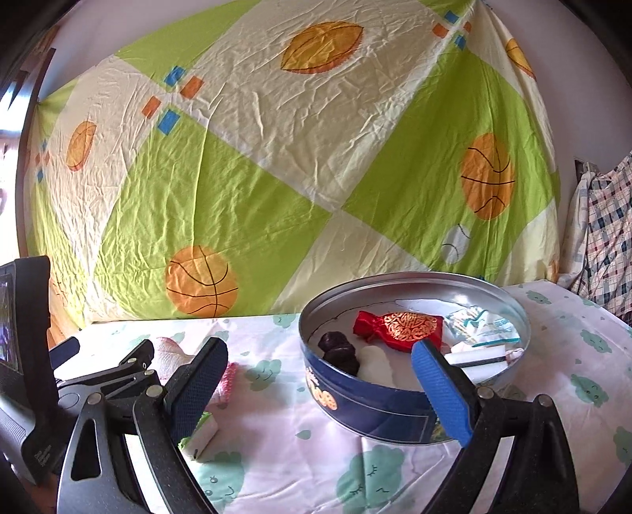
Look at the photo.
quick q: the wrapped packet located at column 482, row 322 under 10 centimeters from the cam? No.
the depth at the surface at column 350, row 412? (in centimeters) 17.2
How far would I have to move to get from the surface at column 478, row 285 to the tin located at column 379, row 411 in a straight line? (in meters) 0.246
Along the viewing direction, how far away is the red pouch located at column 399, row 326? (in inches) 10.8
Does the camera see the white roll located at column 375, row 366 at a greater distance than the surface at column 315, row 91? No.
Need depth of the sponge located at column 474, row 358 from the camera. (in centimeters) 15.2
